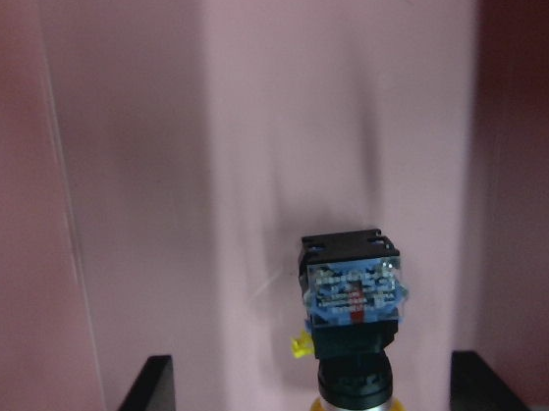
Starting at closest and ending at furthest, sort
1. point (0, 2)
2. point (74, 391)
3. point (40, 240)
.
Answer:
point (0, 2) → point (40, 240) → point (74, 391)

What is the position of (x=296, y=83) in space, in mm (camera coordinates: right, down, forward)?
(8, -44, 165)

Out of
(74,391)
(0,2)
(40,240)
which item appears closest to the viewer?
(0,2)

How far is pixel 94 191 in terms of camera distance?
0.567 feet

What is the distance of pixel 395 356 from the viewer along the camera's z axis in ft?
0.653

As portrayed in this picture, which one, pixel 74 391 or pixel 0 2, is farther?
pixel 74 391

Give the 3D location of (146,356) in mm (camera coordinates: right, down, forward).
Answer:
(-55, 65, 195)

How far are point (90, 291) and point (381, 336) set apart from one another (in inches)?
4.54

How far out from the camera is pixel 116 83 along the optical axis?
0.530ft

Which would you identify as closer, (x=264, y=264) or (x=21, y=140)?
(x=21, y=140)

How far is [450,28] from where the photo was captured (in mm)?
160

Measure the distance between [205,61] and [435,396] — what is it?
0.569ft

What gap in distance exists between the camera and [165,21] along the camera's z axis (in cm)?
15.7

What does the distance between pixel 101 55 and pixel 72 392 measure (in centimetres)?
12.7

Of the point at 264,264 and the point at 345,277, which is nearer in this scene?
the point at 345,277

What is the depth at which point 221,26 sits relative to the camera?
0.519 feet

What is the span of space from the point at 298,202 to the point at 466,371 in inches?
3.21

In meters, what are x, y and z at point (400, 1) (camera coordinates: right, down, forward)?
(0.044, -0.071, 0.157)

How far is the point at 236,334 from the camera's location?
0.194 m

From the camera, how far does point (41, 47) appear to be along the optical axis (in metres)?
0.157

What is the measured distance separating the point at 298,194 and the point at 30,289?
9.9 centimetres

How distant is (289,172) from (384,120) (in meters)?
0.040

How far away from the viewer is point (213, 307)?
7.48 inches
